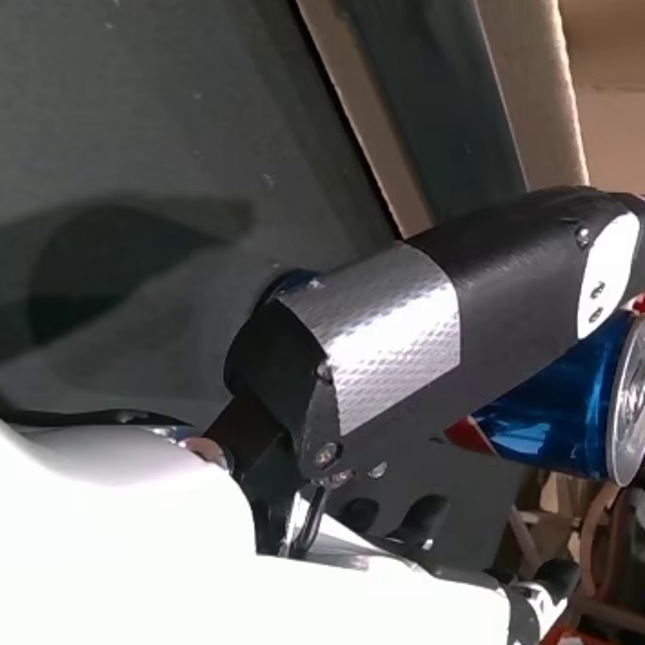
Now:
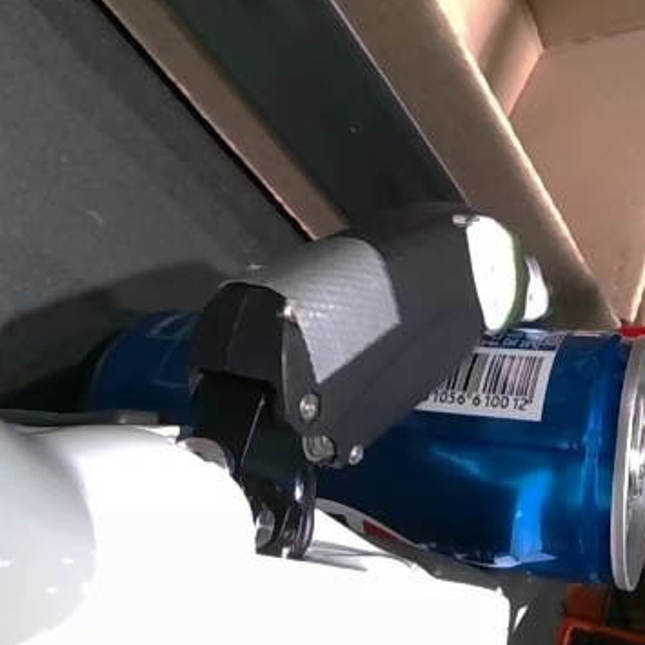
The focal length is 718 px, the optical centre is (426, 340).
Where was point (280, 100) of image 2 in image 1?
[418, 119]
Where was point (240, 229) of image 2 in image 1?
[349, 204]
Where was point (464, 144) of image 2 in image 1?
[550, 180]
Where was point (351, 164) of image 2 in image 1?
[455, 174]
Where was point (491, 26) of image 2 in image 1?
hidden
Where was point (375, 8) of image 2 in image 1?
[522, 80]
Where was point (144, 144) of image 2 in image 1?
[304, 129]
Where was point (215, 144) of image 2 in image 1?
[345, 135]
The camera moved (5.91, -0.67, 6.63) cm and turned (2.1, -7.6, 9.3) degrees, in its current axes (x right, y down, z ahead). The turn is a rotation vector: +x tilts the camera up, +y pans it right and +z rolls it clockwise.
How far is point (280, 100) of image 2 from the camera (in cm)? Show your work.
In image 1: (418, 119)
Lens distortion: small
Corrected for the turn = (418, 119) rotated by (-2.1, 7.6, -9.3) degrees = (479, 143)
Parallax in x = 479 - 280 = 199 px
Pixels from centre = 479 - 426 = 53 px
Depth = (focal length * move right - pixels from centre * move ahead) / parallax = (718 * 5.91 - 53 * 6.63) / 199 = (4243.38 - 351.39) / 199 = 3891.99 / 199 = 19.6 cm
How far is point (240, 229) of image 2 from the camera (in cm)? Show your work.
In image 1: (349, 204)
Lens distortion: small
Corrected for the turn = (349, 204) rotated by (-2.1, 7.6, -9.3) degrees = (426, 238)
Parallax in x = 426 - 240 = 186 px
Pixels from centre = 426 - 426 = 0 px
Depth = (focal length * move right - pixels from centre * move ahead) / parallax = (718 * 5.91 - 0 * 6.63) / 186 = (4243.38 - 0) / 186 = 4243.38 / 186 = 22.8 cm
